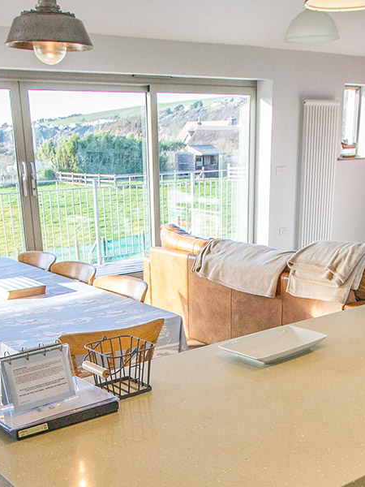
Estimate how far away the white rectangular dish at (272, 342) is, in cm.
154.0
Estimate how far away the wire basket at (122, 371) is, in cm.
132.9
